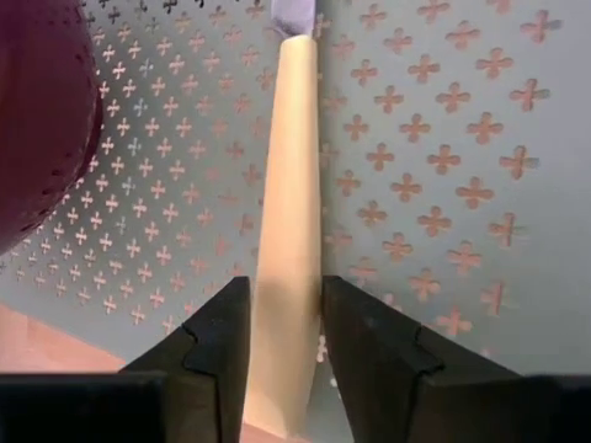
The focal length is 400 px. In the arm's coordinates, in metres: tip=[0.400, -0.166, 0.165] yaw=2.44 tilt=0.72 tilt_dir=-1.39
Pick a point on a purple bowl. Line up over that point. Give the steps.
Purple bowl: at (22, 135)
Going straight down, the gripper lands at: (284, 290)
Gap right in the picture ≈ -0.056 m
Gap up in the picture ≈ 0.042 m
Picture right, in the arm's axes = (cos(yaw), sin(yaw)) = (cos(2.44), sin(2.44)) = (-0.764, 0.645)
Picture up, in the arm's axes = (-sin(yaw), cos(yaw)) = (-0.645, -0.764)
Move = gap right × picture right + gap up × picture up = -0.056 × (-0.764, 0.645) + 0.042 × (-0.645, -0.764) = (0.016, -0.068) m
Target = tip + move = (0.400, -0.166) + (0.016, -0.068) = (0.416, -0.234) m
Length of the move = √(0.016² + (-0.068)²) = 0.070 m
Lined up before moving (within 0.02 m)? 0.070 ≥ 0.02, so no
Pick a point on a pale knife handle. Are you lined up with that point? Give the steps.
Pale knife handle: at (291, 185)
Going straight down, the gripper lands at: (284, 290)
Gap right in the picture ≈ 0.003 m
Gap up in the picture ≈ 0.029 m
Picture right, in the arm's axes = (cos(yaw), sin(yaw)) = (cos(2.44), sin(2.44)) = (-0.764, 0.645)
Picture up, in the arm's axes = (-sin(yaw), cos(yaw)) = (-0.645, -0.764)
Move = gap right × picture right + gap up × picture up = 0.003 × (-0.764, 0.645) + 0.029 × (-0.645, -0.764) = (-0.021, -0.020) m
Target = tip + move = (0.400, -0.166) + (-0.021, -0.020) = (0.379, -0.186) m
Length of the move = √((-0.021)² + (-0.020)²) = 0.029 m
Lined up (within 0.02 m)? 0.029 ≥ 0.02, so no
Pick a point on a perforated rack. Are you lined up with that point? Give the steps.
Perforated rack: at (430, 160)
Going straight down, the gripper lands at: (284, 290)
Gap right in the picture ≈ 0.036 m
Gap up in the picture ≈ 0.035 m
Picture right, in the arm's axes = (cos(yaw), sin(yaw)) = (cos(2.44), sin(2.44)) = (-0.764, 0.645)
Picture up, in the arm's axes = (-sin(yaw), cos(yaw)) = (-0.645, -0.764)
Move = gap right × picture right + gap up × picture up = 0.036 × (-0.764, 0.645) + 0.035 × (-0.645, -0.764) = (-0.050, -0.004) m
Target = tip + move = (0.400, -0.166) + (-0.050, -0.004) = (0.350, -0.170) m
Length of the move = √((-0.050)² + (-0.004)²) = 0.050 m
Lined up (within 0.02 m)? 0.050 ≥ 0.02, so no
